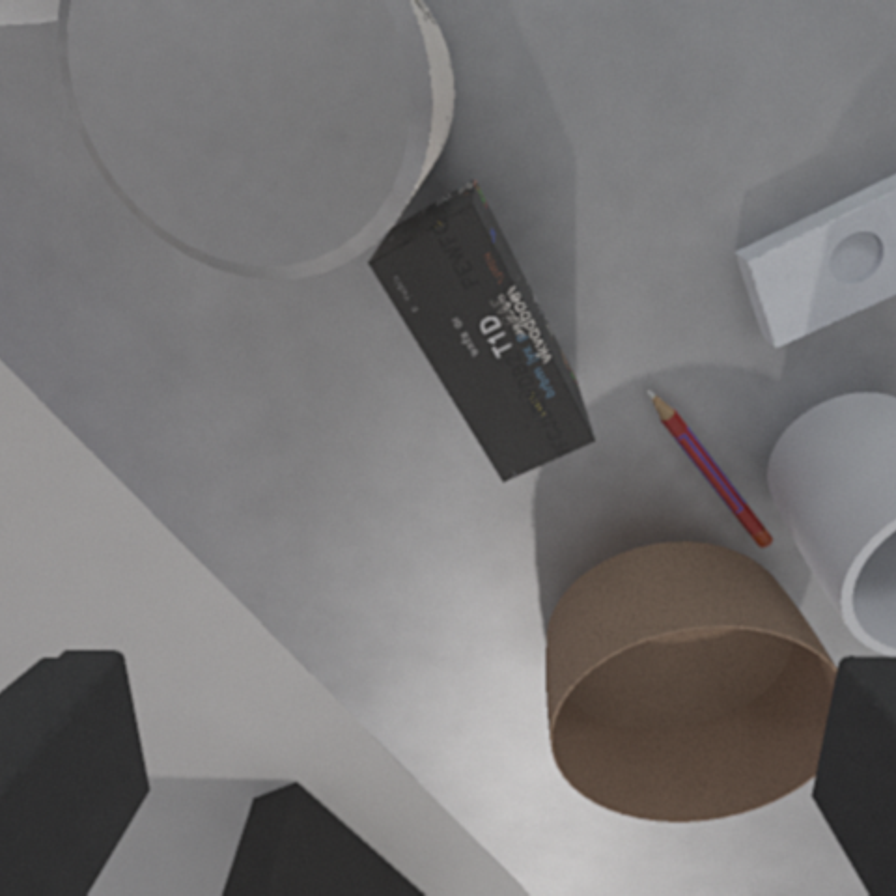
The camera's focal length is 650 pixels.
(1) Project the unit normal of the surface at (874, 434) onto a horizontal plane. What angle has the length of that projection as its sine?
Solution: 87°
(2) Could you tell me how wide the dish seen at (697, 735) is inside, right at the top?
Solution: 13.1 cm
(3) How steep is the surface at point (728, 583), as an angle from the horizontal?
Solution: 88°
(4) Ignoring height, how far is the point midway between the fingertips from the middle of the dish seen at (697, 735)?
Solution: 20.7 cm
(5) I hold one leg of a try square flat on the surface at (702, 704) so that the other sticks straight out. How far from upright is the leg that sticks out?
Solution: 0°
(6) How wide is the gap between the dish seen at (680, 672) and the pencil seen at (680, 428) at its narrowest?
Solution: 0.9 cm
